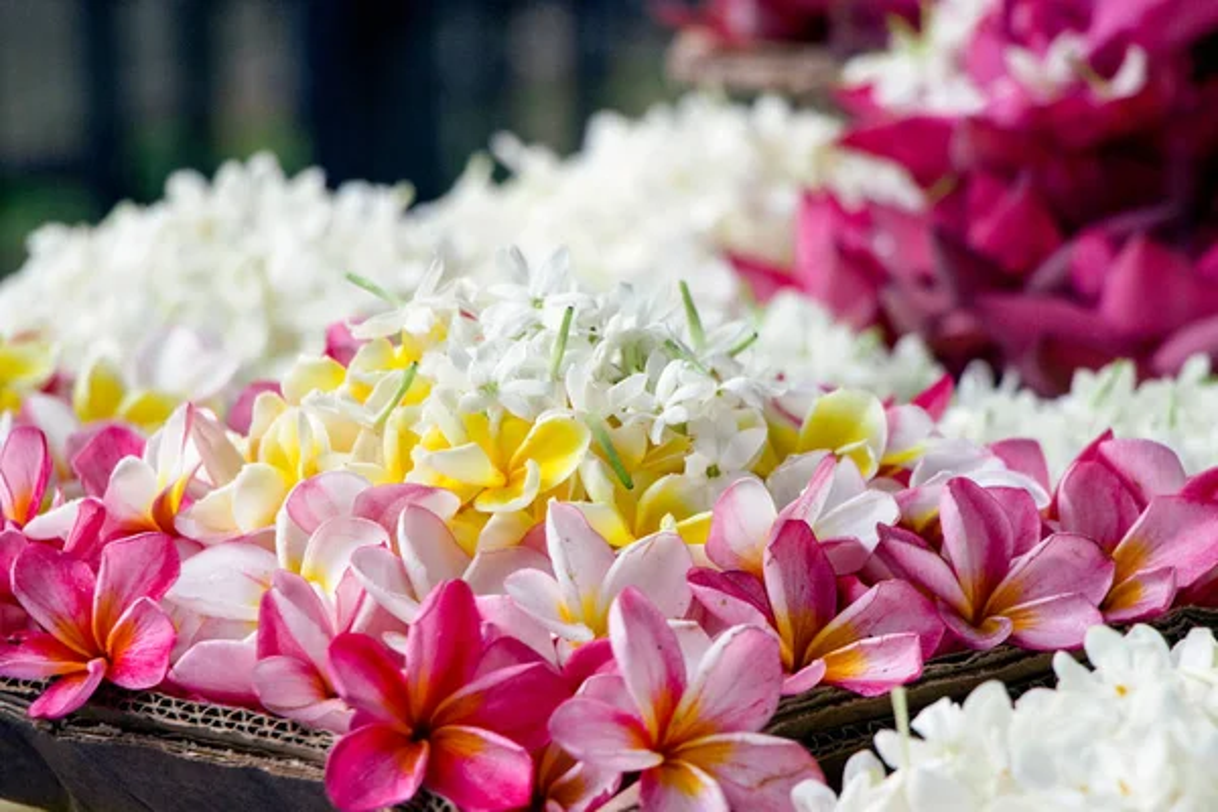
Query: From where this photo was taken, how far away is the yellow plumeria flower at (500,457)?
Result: Its depth is about 76.7 cm.
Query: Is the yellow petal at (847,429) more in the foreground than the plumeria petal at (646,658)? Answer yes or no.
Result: no
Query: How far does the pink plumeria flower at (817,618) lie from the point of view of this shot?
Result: Its depth is about 74.2 cm.
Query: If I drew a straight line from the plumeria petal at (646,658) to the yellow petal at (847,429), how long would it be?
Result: My estimate is 15.4 cm.
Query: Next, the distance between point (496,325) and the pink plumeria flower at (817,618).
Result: Around 12.9 cm.
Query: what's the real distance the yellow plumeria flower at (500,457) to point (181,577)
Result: About 9.9 cm, straight-line.
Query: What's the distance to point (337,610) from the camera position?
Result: Estimated at 73.7 cm.
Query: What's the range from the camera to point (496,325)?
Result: 77.2 cm.
